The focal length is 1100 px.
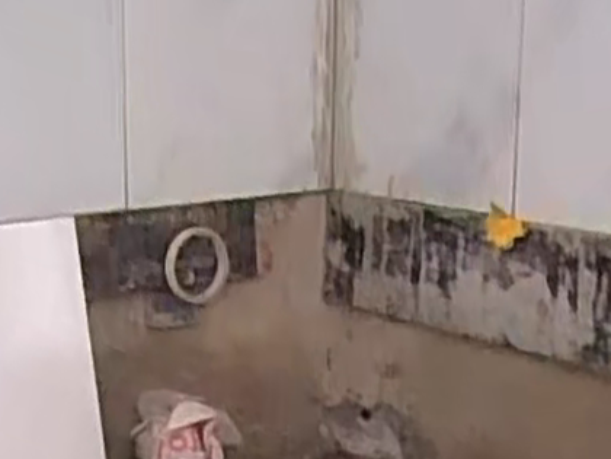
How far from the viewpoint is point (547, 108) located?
120.8cm

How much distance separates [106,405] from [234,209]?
276mm

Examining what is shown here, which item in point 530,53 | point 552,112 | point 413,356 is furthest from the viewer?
point 413,356

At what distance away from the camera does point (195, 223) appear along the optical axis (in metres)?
1.271

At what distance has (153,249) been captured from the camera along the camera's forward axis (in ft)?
4.089

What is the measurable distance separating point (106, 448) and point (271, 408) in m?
0.267

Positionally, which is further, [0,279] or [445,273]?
[445,273]

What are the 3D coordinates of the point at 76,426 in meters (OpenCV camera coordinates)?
(-0.256, 0.220, 1.217)

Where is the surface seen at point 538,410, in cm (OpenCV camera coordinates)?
(26.0, 20.3, 126.4)

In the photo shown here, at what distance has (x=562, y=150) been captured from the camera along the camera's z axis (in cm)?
129.2

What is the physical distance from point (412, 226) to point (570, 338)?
21.7 cm

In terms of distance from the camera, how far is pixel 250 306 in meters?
1.371

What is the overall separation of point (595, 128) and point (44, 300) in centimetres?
63.9

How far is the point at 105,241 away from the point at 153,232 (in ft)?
0.216

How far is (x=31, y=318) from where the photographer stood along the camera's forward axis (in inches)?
45.60

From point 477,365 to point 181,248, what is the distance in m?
0.366

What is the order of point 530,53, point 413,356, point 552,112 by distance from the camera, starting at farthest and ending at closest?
point 413,356, point 552,112, point 530,53

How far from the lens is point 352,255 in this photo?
4.547 ft

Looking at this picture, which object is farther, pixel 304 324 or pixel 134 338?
pixel 304 324

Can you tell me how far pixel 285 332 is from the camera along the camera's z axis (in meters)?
1.409

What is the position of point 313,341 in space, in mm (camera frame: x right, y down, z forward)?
(10, 145, 1435)

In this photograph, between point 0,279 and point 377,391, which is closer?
point 0,279

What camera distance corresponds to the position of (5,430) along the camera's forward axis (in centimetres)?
117.7
